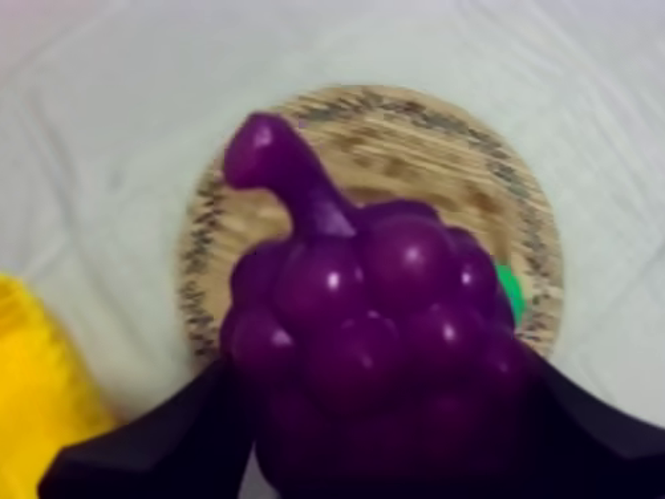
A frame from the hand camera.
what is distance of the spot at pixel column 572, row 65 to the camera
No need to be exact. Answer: The distance between the lens and the spot at pixel column 572, row 65 is 0.48 m.
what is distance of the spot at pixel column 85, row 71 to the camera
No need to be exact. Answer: The distance between the lens and the spot at pixel column 85, row 71 is 0.46 m.
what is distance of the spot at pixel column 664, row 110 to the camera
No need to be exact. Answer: The distance between the lens and the spot at pixel column 664, row 110 is 0.47 m.
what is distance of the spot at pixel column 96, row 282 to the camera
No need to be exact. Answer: The distance between the lens and the spot at pixel column 96, row 282 is 0.42 m.
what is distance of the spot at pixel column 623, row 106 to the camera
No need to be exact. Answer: The distance between the lens and the spot at pixel column 623, row 106 is 0.47 m.
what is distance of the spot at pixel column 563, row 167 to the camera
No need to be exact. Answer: The distance between the lens and the spot at pixel column 563, row 167 is 0.45 m.
